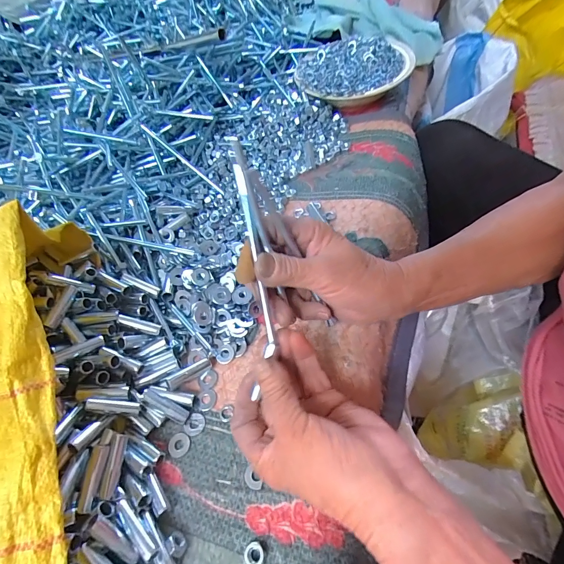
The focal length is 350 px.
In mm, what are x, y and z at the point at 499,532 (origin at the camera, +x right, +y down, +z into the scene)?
(204, 239, 351)

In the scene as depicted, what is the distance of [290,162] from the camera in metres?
0.472

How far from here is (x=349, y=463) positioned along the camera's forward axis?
0.195 m

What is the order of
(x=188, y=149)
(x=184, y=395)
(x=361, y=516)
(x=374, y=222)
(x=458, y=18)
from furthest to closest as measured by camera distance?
(x=458, y=18)
(x=188, y=149)
(x=374, y=222)
(x=184, y=395)
(x=361, y=516)

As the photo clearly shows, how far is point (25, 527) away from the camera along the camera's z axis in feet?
0.637

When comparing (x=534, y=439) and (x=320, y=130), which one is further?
(x=320, y=130)

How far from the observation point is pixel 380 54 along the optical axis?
0.512m

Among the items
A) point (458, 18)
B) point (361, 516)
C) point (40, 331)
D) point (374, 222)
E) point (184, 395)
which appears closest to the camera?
point (361, 516)

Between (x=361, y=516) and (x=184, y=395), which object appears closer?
(x=361, y=516)

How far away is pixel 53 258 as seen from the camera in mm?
347

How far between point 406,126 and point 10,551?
1.859 feet

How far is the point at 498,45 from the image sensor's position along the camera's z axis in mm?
710

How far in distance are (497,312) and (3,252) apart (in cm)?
48.2

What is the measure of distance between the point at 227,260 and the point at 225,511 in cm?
23.2

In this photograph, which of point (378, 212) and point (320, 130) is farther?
point (320, 130)

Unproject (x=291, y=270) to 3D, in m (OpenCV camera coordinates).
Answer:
(0.005, -0.008, 0.244)

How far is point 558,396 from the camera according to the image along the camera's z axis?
0.987 feet

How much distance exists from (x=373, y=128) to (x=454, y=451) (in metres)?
0.437

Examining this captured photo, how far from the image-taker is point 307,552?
229 mm

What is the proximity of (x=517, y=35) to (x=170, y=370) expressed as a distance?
108.4 centimetres

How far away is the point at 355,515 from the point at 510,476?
0.266 m

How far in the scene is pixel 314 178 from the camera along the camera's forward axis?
450 mm

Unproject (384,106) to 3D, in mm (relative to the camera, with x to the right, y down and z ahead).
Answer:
(146, -257, 515)
